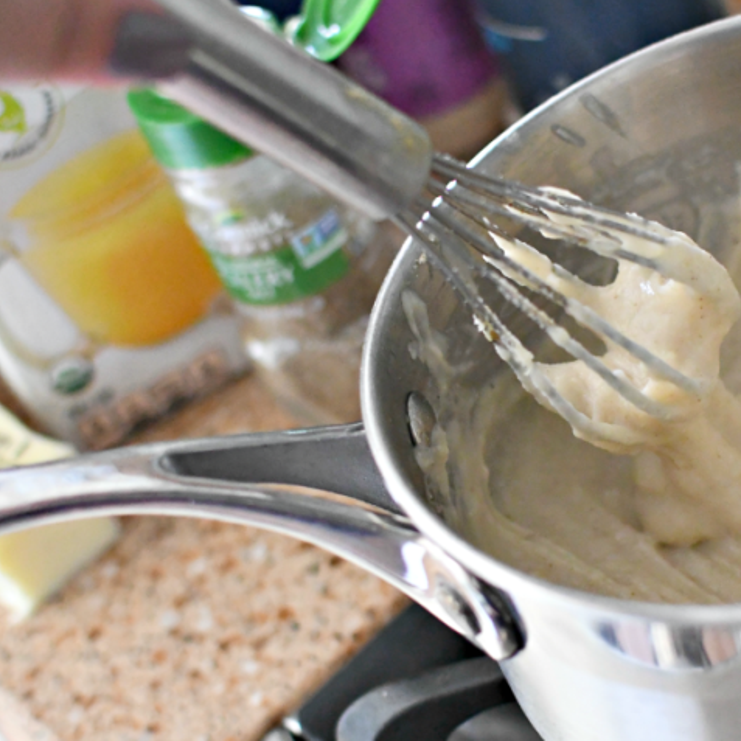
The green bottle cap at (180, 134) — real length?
Around 4.1 cm.
